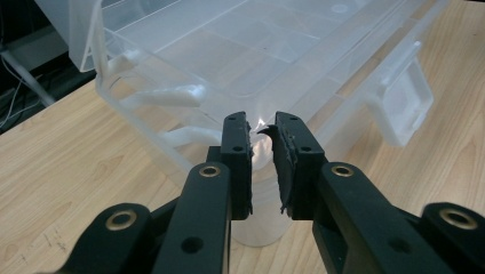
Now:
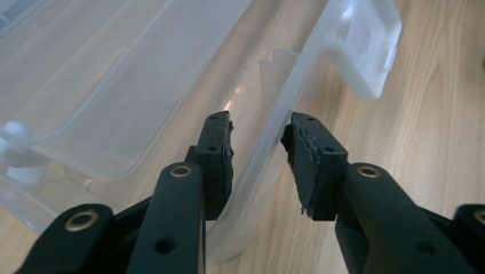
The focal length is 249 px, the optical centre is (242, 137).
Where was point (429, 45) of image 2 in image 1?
[466, 122]
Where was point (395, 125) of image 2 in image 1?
[425, 179]
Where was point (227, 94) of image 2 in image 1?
hidden
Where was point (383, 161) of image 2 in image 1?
[411, 205]
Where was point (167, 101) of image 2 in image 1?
hidden
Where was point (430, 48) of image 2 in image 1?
[467, 125]
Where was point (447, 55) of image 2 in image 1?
[482, 133]
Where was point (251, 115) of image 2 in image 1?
hidden
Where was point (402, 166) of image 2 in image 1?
hidden
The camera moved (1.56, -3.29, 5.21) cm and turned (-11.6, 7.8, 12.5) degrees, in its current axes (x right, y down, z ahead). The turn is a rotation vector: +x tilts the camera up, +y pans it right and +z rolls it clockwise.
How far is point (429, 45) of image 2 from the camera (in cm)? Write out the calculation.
In image 1: (466, 122)
Lens distortion: small
With the camera's turn undone = (466, 122) rotated by (11.6, -7.8, -12.5) degrees = (407, 32)
Parallax in x = 407 - 429 = -22 px
Pixels from centre = 407 - 242 = 165 px
Depth = (focal length · move right - pixels from centre · move ahead) / parallax = (249 · 1.56 - 165 · 5.21) / (-22) = (388.44 - 859.65) / (-22) = -471.21 / (-22) = 21.4 cm
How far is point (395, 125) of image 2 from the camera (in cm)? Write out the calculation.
In image 1: (425, 179)
Lens distortion: small
With the camera's turn undone = (425, 179) rotated by (11.6, -7.8, -12.5) degrees = (377, 93)
Parallax in y = 93 - 125 = -32 px
Pixels from centre = 93 - 137 = -44 px
Depth = (focal length · move down - pixels from centre · move ahead) / parallax = (249 · (-3.29) - (-44) · 5.21) / (-32) = (-819.21 - (-229.24)) / (-32) = -589.97 / (-32) = 18.4 cm
